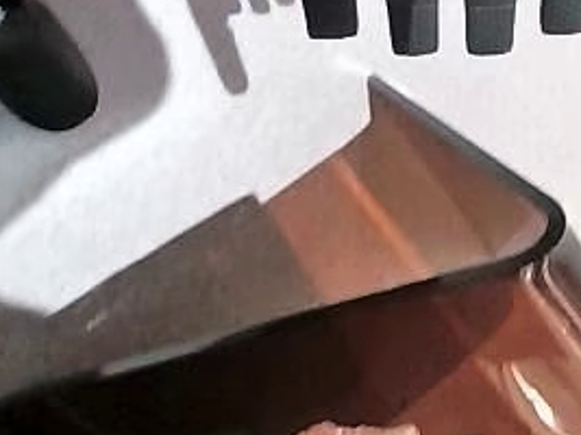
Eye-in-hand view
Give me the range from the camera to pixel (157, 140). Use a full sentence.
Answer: Seen from the camera, pixel (157, 140) lies at a depth of 59.8 cm.
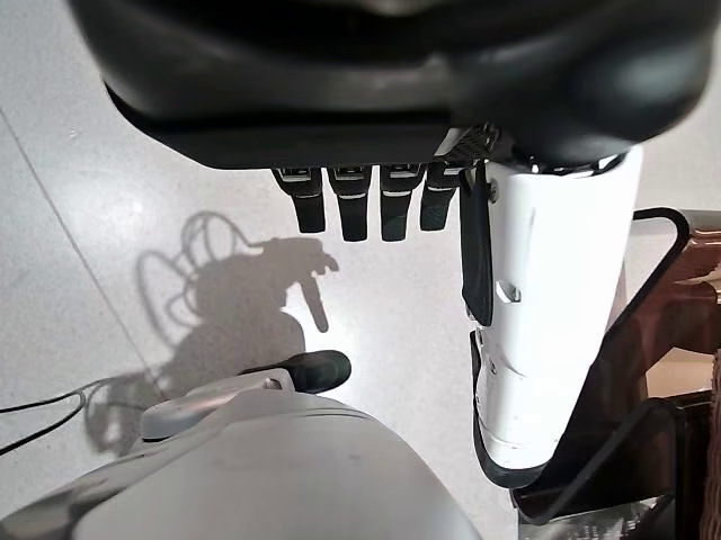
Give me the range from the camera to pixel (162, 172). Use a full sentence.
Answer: Seen from the camera, pixel (162, 172) lies at a depth of 44.4 cm.
